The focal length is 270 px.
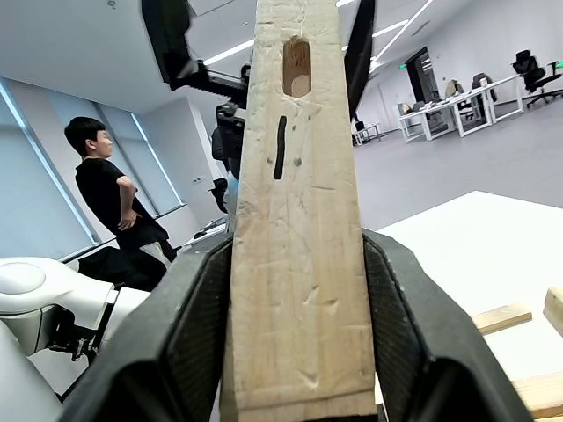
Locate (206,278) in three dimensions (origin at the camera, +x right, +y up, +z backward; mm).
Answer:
(-20, -13, -63)

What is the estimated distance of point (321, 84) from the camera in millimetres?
91

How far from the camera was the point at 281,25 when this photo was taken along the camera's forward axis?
0.102m

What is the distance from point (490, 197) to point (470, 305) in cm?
43.1

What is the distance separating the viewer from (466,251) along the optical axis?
1.748 feet

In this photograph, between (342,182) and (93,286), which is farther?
(93,286)

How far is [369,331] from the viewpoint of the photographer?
0.068 m

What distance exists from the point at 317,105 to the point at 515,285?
47.5 cm

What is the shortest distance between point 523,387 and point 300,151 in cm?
33.0

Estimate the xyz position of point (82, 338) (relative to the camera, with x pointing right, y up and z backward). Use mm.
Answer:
(-224, -124, -287)

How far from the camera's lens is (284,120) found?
0.087 meters

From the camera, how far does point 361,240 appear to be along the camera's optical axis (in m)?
0.074

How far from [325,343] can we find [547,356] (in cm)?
37.2

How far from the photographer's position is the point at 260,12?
113 mm

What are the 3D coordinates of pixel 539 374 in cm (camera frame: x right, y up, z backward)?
(26.3, -15.9, -27.6)

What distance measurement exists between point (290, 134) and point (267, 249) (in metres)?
0.038

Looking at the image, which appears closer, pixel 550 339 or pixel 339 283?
pixel 339 283

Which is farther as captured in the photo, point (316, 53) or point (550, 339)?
point (550, 339)

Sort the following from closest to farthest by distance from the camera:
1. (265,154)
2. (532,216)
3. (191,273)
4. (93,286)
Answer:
(191,273) < (265,154) < (93,286) < (532,216)

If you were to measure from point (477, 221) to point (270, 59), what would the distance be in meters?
0.683

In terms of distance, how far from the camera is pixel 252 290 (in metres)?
0.071

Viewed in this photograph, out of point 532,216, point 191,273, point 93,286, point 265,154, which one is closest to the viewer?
point 191,273

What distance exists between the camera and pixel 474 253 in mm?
516
